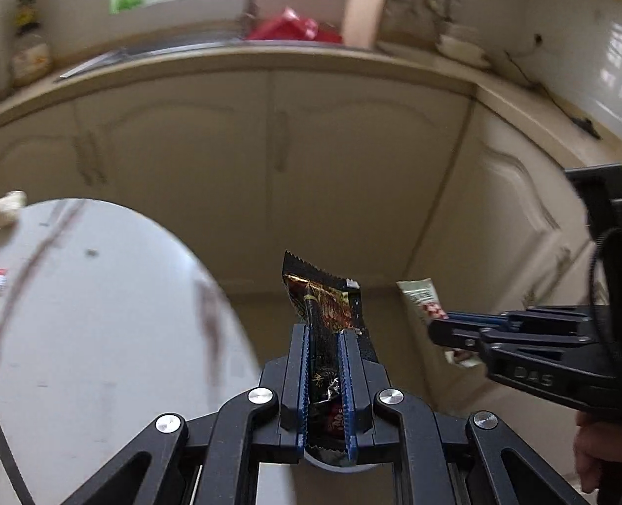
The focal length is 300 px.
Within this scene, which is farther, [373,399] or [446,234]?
[446,234]

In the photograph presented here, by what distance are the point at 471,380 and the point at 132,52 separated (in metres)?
1.40

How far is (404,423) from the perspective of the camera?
0.07 m

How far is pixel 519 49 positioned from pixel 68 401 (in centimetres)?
155.7

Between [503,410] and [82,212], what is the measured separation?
0.85 m

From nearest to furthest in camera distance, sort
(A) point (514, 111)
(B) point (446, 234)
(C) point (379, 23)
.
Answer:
(A) point (514, 111) → (C) point (379, 23) → (B) point (446, 234)

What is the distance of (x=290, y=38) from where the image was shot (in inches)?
25.20

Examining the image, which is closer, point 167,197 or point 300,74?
point 300,74

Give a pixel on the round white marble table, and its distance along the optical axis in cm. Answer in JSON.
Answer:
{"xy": [74, 334], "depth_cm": 19.0}

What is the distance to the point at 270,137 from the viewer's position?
0.62 meters

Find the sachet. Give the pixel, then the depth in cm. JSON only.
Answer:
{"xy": [420, 300], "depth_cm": 20.6}

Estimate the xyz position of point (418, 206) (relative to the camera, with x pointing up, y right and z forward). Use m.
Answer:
(0.123, 0.284, 0.801)

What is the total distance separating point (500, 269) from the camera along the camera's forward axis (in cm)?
57.4

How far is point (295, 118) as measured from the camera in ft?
1.97

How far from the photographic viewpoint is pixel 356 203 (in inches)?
30.49

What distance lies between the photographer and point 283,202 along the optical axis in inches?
29.43

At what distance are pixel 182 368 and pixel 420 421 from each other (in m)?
0.17

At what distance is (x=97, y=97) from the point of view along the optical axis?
482 mm

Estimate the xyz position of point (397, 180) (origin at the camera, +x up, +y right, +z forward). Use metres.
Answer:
(0.175, 0.208, 0.735)
